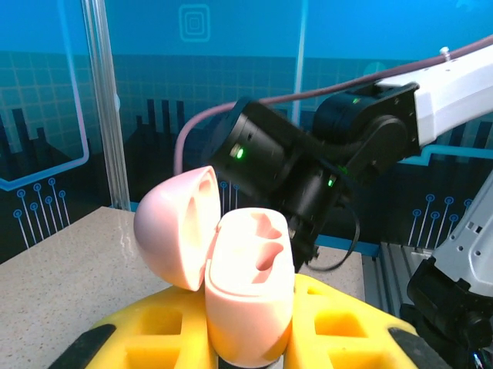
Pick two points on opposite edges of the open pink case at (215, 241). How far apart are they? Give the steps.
Actual size ≈ 4.5 cm
Endpoints: (167, 180), (288, 333)
Size in pixels = √((288 - 167)² + (333 - 180)²) = 195 px
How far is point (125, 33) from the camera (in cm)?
72.8
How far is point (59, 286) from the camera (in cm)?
54.5
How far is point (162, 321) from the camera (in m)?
0.069
